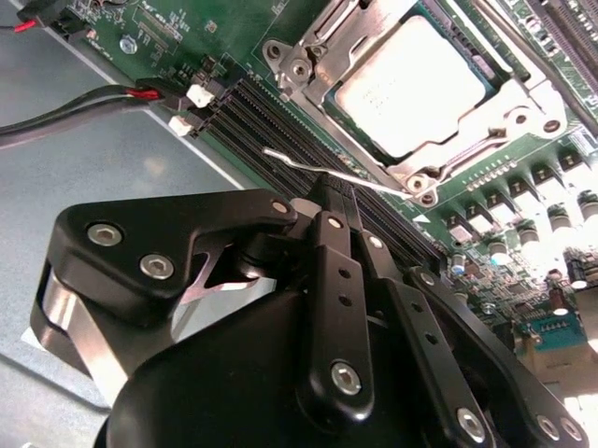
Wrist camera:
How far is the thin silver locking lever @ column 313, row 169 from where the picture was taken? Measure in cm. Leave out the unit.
18
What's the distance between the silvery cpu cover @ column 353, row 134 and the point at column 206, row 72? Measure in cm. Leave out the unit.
7
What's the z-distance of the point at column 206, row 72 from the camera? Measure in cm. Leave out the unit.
16
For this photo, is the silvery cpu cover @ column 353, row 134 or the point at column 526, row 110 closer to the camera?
point at column 526, row 110
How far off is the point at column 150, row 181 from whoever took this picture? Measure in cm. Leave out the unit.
16
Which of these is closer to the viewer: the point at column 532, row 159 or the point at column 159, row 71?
point at column 532, row 159
